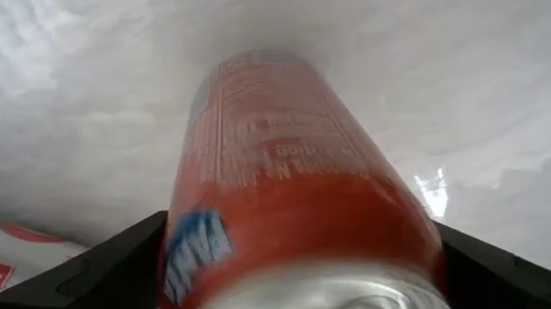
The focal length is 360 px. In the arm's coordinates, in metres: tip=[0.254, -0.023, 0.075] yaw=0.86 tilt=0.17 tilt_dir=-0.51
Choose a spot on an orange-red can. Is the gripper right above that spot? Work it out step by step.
Orange-red can: pixel (299, 204)
Going straight down, the gripper lands at: (262, 124)
Error right in the image ~ -0.002 m
Error up in the image ~ 0.033 m (as if seen from straight overhead; perspective puts the point's pixel below the landing spot)
Image right, in the arm's axes = (cos(yaw), sin(yaw)) = (cos(0.86), sin(0.86)) = (0.652, 0.758)
Image up, in the arm's axes = (-sin(yaw), cos(yaw)) = (-0.758, 0.652)
Move = error right * image right + error up * image up = -0.002 * (0.652, 0.758) + 0.033 * (-0.758, 0.652) = (-0.026, 0.020) m
Target = tip + move = (0.254, -0.023) + (-0.026, 0.020) = (0.228, -0.003) m
Length of the move = sqrt((-0.026)**2 + 0.020**2) = 0.033 m
Lined up (within 0.02 m)? 0.033 >= 0.02, so no
